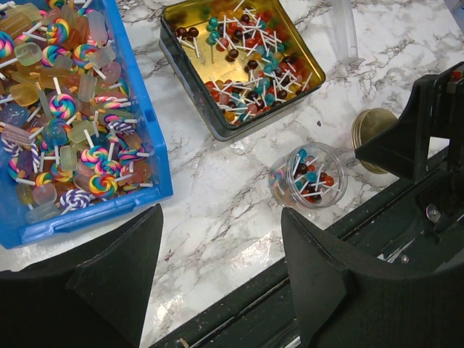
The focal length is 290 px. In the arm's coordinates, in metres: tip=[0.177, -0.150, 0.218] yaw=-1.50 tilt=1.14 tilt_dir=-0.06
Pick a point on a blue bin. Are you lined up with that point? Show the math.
Blue bin: at (17, 232)
Spot straight below the gripper: (179, 233)
Offset right in the image: about -0.148 m
Offset up in the image: about -0.005 m
Image right, in the arm's axes = (cos(yaw), sin(yaw)) = (cos(-1.50), sin(-1.50)) = (0.071, -0.997)
Image up, in the arm's axes = (-sin(yaw), cos(yaw)) = (0.997, 0.071)
Move = offset right * image right + offset up * image up = -0.148 * (0.071, -0.997) + (-0.005) * (0.997, 0.071) = (-0.015, 0.147) m
Target = tip + move = (0.177, -0.150) + (-0.015, 0.147) = (0.162, -0.003) m
Length of the move = sqrt((-0.015)^2 + 0.147^2) = 0.148 m
Lined up (within 0.02 m)? 0.148 >= 0.02, so no
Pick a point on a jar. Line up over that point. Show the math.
Jar: at (316, 186)
Spot straight below the gripper: (179, 233)
Offset right in the image: about 0.166 m
Offset up in the image: about 0.060 m
Image right, in the arm's axes = (cos(yaw), sin(yaw)) = (cos(-1.50), sin(-1.50)) = (0.071, -0.997)
Image up, in the arm's axes = (-sin(yaw), cos(yaw)) = (0.997, 0.071)
Move = offset right * image right + offset up * image up = 0.166 * (0.071, -0.997) + 0.060 * (0.997, 0.071) = (0.072, -0.161) m
Target = tip + move = (0.177, -0.150) + (0.072, -0.161) = (0.249, -0.311) m
Length of the move = sqrt(0.072^2 + (-0.161)^2) = 0.176 m
Lined up already (within 0.02 m)? 0.176 >= 0.02, so no
